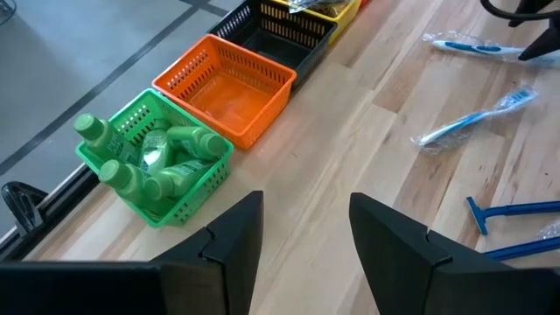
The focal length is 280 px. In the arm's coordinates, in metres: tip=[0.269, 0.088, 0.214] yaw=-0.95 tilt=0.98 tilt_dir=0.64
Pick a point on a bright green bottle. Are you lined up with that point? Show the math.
Bright green bottle: at (193, 140)
Going straight down, the gripper lands at: (299, 303)
Offset right in the picture ≈ -0.106 m
Offset up in the picture ≈ 0.141 m
Picture right, in the arm's axes = (cos(yaw), sin(yaw)) = (cos(-0.95), sin(-0.95)) = (0.582, -0.813)
Picture up, in the arm's axes = (-sin(yaw), cos(yaw)) = (0.813, 0.582)
Move = offset right × picture right + offset up × picture up = -0.106 × (0.582, -0.813) + 0.141 × (0.813, 0.582) = (0.053, 0.168) m
Target = tip + move = (0.269, 0.088) + (0.053, 0.168) = (0.322, 0.256) m
Distance to move = √(0.053² + 0.168²) = 0.176 m
Lined up (within 0.02 m)? 0.176 ≥ 0.02, so no
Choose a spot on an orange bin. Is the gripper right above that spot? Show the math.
Orange bin: at (228, 84)
Going straight down, the gripper lands at: (299, 303)
Offset right in the picture ≈ -0.094 m
Offset up in the picture ≈ 0.288 m
Picture right, in the arm's axes = (cos(yaw), sin(yaw)) = (cos(-0.95), sin(-0.95)) = (0.582, -0.813)
Picture up, in the arm's axes = (-sin(yaw), cos(yaw)) = (0.813, 0.582)
Move = offset right × picture right + offset up × picture up = -0.094 × (0.582, -0.813) + 0.288 × (0.813, 0.582) = (0.179, 0.244) m
Target = tip + move = (0.269, 0.088) + (0.179, 0.244) = (0.448, 0.332) m
Distance to move = √(0.179² + 0.244²) = 0.303 m
Lined up (within 0.02 m)? 0.303 ≥ 0.02, so no
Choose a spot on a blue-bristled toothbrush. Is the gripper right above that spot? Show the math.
Blue-bristled toothbrush: at (521, 95)
Going straight down, the gripper lands at: (299, 303)
Offset right in the picture ≈ 0.291 m
Offset up in the picture ≈ 0.228 m
Picture right, in the arm's axes = (cos(yaw), sin(yaw)) = (cos(-0.95), sin(-0.95)) = (0.582, -0.813)
Picture up, in the arm's axes = (-sin(yaw), cos(yaw)) = (0.813, 0.582)
Move = offset right × picture right + offset up × picture up = 0.291 × (0.582, -0.813) + 0.228 × (0.813, 0.582) = (0.355, -0.104) m
Target = tip + move = (0.269, 0.088) + (0.355, -0.104) = (0.624, -0.016) m
Distance to move = √(0.355² + (-0.104)²) = 0.370 m
Lined up (within 0.02 m)? 0.370 ≥ 0.02, so no
